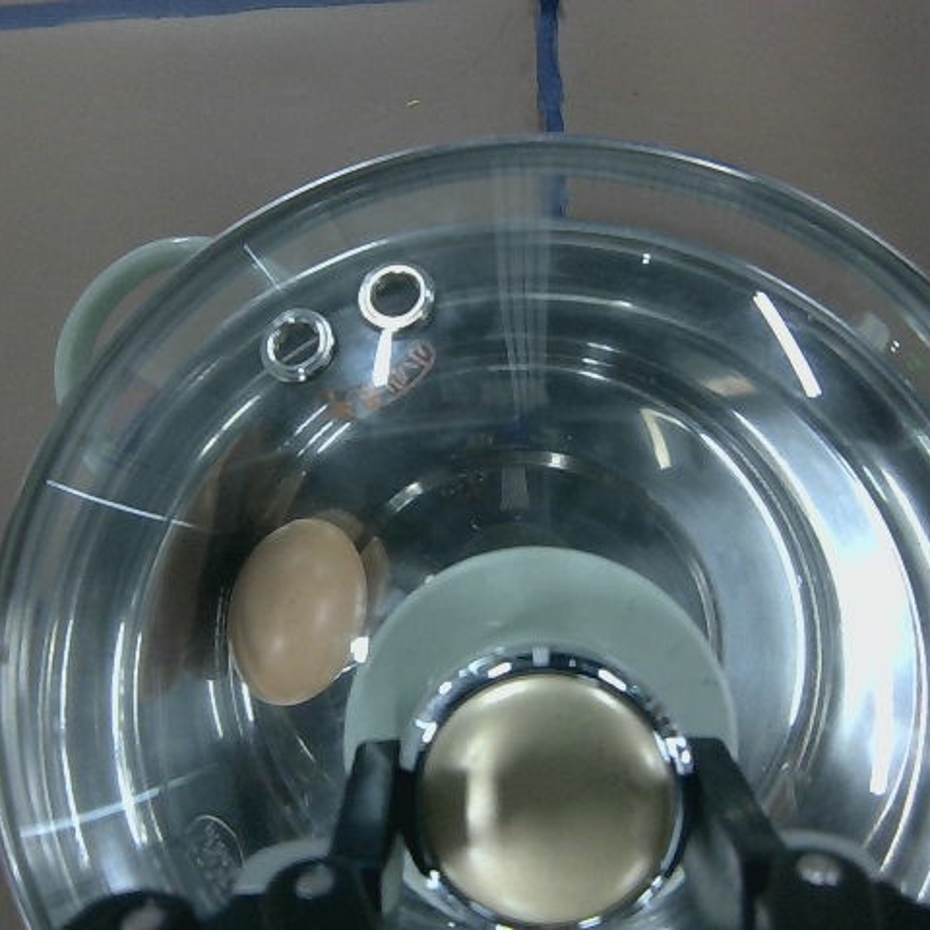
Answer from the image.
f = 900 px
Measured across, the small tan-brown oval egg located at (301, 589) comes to 3.9 cm.
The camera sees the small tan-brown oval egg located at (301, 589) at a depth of 27.0 cm.
